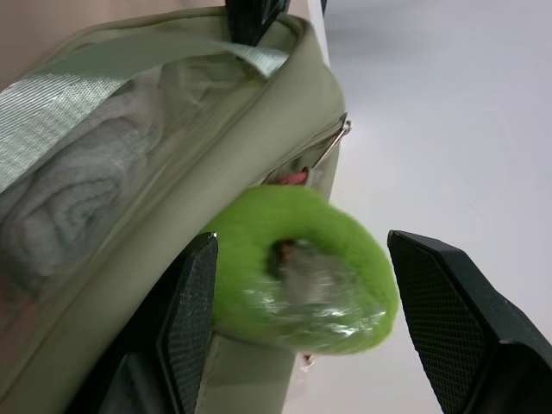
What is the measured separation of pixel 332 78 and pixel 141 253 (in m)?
0.085

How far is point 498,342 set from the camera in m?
0.056

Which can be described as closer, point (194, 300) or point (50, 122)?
point (194, 300)

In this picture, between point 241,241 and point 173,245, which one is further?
point 241,241

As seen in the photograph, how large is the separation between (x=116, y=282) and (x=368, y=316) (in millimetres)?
71

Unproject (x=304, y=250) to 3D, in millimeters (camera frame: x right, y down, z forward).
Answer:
(10, 14, 111)

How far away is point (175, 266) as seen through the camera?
0.073 metres

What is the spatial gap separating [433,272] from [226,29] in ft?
0.443

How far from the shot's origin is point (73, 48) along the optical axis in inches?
6.90

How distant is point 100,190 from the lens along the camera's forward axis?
0.128 metres

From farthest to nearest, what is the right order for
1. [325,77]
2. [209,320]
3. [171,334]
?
[325,77] → [209,320] → [171,334]

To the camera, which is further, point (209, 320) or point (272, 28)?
point (272, 28)

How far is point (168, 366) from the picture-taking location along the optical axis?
6.0 cm

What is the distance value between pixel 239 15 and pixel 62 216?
109 millimetres

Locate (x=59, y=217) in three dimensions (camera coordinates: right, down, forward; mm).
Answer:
(-80, 3, 126)

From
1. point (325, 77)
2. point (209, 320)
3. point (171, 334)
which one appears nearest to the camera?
point (171, 334)

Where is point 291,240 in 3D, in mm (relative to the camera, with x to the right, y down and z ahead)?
(6, 10, 112)

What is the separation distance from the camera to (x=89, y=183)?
0.128m

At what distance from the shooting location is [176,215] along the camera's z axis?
76 mm

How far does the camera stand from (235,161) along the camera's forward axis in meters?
0.087

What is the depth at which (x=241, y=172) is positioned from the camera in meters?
0.089

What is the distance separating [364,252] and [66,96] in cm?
11.2
